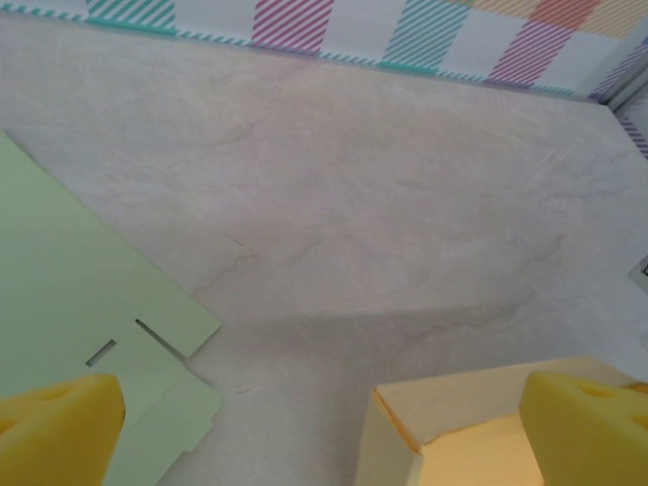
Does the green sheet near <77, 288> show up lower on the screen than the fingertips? No.
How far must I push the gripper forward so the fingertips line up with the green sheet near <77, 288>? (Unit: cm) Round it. About 16cm, forward only.
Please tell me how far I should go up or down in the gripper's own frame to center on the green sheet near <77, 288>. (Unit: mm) Move 72mm down.
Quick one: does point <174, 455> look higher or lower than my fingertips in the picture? In the picture, point <174, 455> appears lower than the fingertips.
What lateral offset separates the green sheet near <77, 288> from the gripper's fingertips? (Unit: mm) Just about 165mm left.
